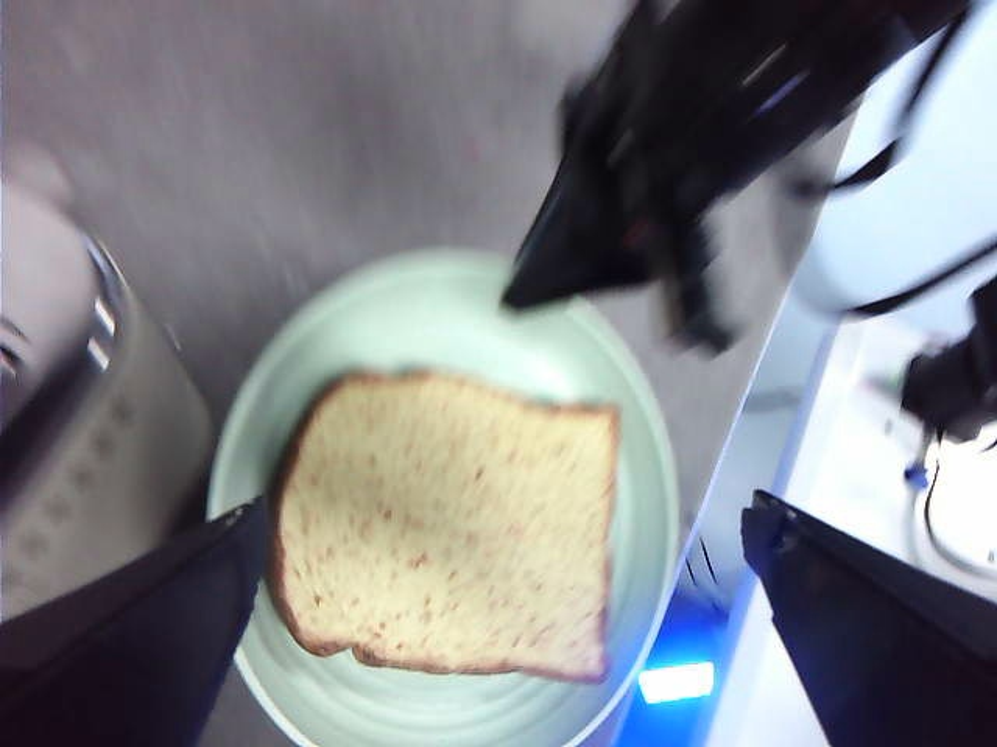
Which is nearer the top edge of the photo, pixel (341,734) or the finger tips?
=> The finger tips are closer to the top edge than pixel (341,734).
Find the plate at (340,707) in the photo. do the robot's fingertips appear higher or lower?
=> The robot's fingertips are higher in the photo.
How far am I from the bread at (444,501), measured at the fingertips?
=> The bread at (444,501) sits 0.154 m from the gripper's fingertips.
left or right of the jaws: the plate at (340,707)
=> To reach the plate at (340,707), the hand has to go left.
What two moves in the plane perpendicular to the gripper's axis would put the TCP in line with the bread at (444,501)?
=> The alignment correction needed for the bread at (444,501) in the gripper's frame is 0.026 m to the left and 0.075 m down.
